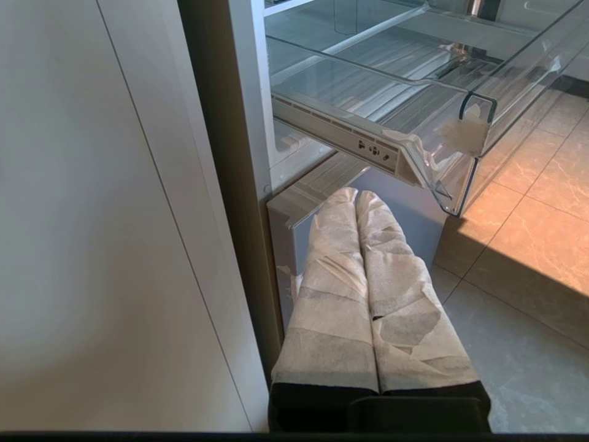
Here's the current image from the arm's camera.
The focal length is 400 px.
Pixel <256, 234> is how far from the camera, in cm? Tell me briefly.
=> It's roughly 56.6cm from the lens.
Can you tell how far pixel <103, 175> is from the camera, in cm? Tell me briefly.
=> Around 36.8cm.
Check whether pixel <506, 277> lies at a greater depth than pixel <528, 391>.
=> Yep.
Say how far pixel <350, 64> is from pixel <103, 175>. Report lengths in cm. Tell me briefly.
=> Looks like 40.9cm.
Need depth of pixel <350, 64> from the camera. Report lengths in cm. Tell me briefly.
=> Looks like 61.4cm.
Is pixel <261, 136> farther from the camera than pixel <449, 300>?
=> Nope.
